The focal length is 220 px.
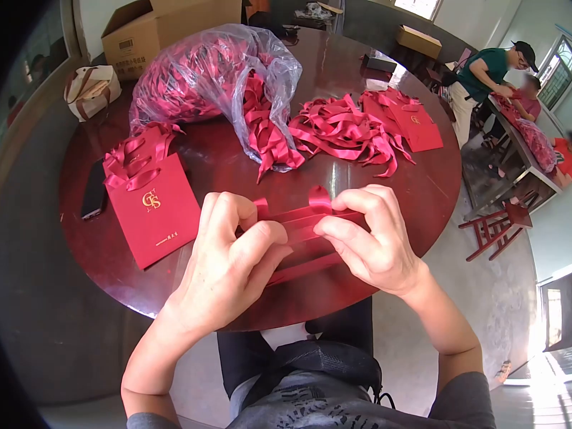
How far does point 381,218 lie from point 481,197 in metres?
1.849

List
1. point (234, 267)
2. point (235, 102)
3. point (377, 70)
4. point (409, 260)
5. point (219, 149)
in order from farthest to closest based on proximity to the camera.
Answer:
point (377, 70) > point (219, 149) > point (235, 102) > point (409, 260) > point (234, 267)

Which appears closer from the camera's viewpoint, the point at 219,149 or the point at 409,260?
the point at 409,260

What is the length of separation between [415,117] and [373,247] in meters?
0.501

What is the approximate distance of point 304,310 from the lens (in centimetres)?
28.9

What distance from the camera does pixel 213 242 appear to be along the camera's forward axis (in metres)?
0.151

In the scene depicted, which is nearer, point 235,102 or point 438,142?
point 235,102

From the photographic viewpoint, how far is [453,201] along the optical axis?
391 mm

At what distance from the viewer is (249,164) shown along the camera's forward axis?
1.353ft

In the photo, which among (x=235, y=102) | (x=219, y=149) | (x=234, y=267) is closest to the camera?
(x=234, y=267)

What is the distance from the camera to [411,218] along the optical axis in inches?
14.49

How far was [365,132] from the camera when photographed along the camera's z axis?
405 millimetres

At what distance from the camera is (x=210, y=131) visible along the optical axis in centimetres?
45.1

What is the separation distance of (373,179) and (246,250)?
0.334 meters

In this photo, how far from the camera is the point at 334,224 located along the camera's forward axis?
181mm

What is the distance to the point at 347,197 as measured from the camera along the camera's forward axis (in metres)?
0.176

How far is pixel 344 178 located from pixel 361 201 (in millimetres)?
245

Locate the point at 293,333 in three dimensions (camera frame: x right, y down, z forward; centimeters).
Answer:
(2.1, 56.9, 94.7)

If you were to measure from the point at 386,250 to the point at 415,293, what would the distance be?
89 mm

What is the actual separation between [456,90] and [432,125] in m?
1.113

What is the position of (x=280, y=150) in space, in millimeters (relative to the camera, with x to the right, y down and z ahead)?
(-11, -112, 378)

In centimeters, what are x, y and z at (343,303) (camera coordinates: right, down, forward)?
(7.9, 12.8, 29.2)
